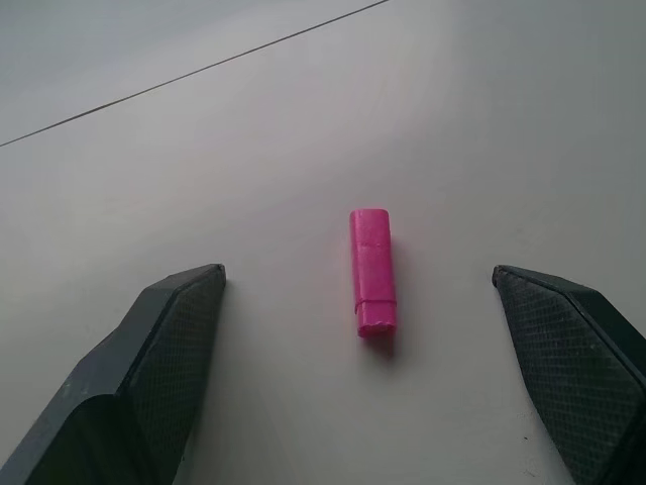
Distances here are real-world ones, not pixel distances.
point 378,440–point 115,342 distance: 5.6 cm
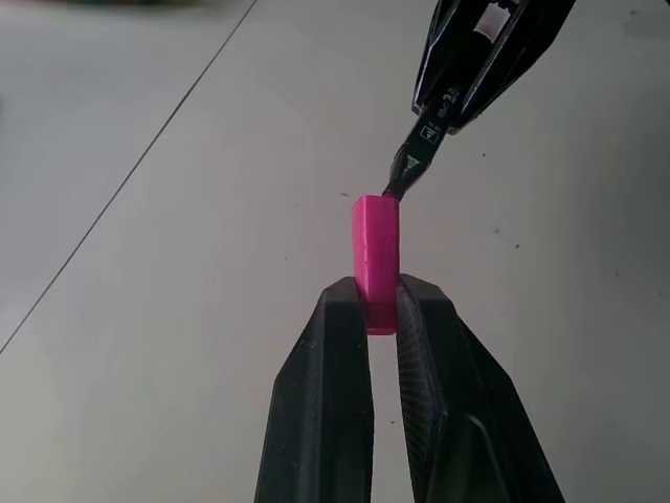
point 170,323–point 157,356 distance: 1.5 cm
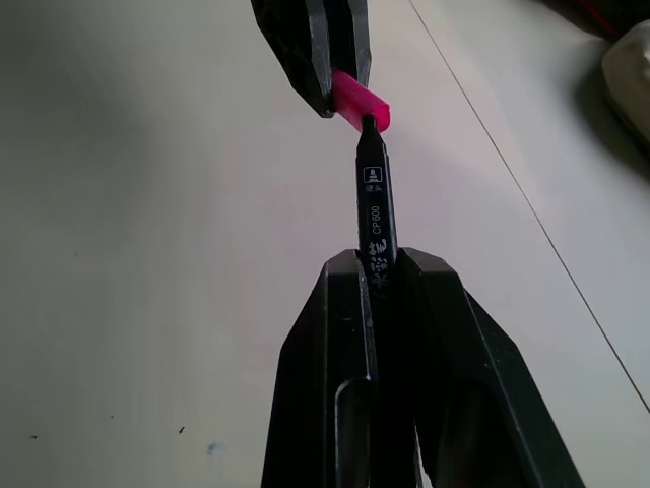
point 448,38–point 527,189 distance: 16.8 cm
